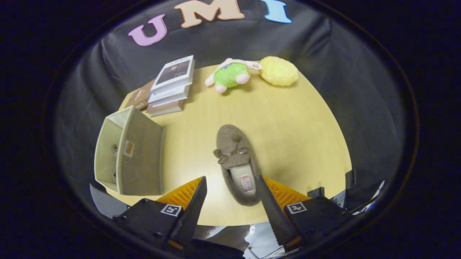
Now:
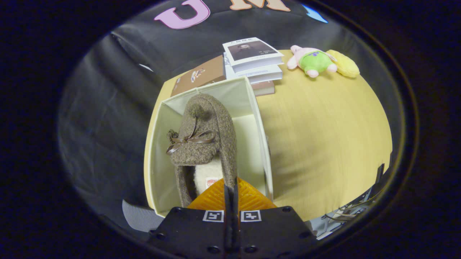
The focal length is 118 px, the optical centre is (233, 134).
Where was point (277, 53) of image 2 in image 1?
[186, 74]
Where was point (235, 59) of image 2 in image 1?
[157, 83]
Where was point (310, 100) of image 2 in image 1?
[208, 115]
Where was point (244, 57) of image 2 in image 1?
[163, 81]
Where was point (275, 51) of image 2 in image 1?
[187, 72]
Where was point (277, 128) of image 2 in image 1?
[171, 139]
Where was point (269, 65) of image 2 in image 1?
[178, 87]
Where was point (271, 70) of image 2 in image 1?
[176, 91]
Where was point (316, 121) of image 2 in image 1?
[205, 134]
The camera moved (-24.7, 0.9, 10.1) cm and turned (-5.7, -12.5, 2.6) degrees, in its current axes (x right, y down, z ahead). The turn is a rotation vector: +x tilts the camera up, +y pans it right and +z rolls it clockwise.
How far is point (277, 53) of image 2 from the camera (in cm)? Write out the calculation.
Match in image 1: (186, 74)
Lens distortion: too large to triangulate
Depth ≈ 26.9 cm
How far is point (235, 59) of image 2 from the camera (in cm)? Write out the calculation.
Match in image 1: (157, 83)
Lens distortion: too large to triangulate
Depth ≈ 30.3 cm
